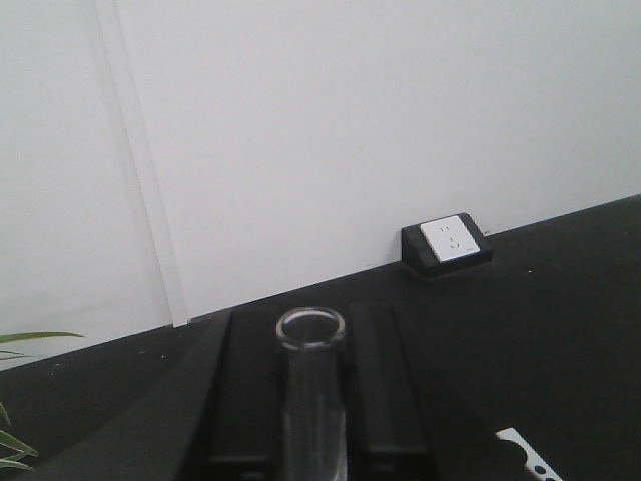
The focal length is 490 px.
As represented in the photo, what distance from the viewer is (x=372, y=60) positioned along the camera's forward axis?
0.809 m

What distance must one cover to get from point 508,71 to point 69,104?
73.9 centimetres

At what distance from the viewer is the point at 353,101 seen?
2.691ft

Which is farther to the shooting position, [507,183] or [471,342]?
[507,183]

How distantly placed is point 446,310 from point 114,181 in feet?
1.797

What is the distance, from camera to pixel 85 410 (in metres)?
0.661

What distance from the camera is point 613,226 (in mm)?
1020

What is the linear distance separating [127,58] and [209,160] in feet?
0.594

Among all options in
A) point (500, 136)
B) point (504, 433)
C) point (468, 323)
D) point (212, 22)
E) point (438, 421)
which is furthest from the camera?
point (500, 136)

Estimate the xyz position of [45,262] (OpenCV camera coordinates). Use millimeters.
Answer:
(-385, 61, 723)

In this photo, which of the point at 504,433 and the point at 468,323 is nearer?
the point at 504,433

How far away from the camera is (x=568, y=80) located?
0.973 meters

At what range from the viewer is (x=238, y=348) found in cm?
10.6

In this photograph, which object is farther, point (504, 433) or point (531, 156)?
point (531, 156)

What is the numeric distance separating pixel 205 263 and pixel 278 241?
0.129 meters

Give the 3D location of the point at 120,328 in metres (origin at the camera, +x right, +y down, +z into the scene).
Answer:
(-0.305, 0.174, 0.800)

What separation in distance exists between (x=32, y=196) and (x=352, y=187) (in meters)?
0.494

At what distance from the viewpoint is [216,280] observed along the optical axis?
2.742 ft

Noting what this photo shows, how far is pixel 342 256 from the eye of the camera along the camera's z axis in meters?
0.914

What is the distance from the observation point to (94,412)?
2.149ft

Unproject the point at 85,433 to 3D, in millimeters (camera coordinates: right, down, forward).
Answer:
(-284, 269, 629)

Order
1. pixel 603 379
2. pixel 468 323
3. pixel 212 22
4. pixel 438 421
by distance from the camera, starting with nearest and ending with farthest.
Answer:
1. pixel 438 421
2. pixel 603 379
3. pixel 212 22
4. pixel 468 323

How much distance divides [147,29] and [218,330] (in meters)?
0.663
